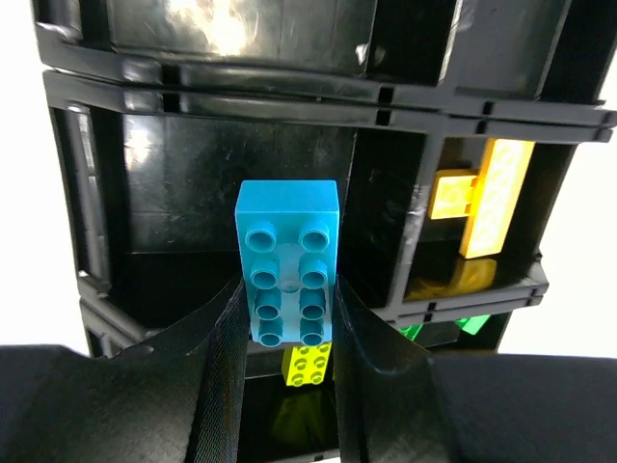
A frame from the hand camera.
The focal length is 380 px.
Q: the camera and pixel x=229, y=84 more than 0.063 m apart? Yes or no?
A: Yes
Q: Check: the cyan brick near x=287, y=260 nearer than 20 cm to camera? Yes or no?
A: Yes
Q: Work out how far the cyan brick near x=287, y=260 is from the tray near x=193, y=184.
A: 12.6 cm
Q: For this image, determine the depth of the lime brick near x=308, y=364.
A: 28.2 cm
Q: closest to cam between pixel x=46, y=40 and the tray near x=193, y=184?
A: Pixel x=46, y=40
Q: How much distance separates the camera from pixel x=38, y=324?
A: 23.7 cm
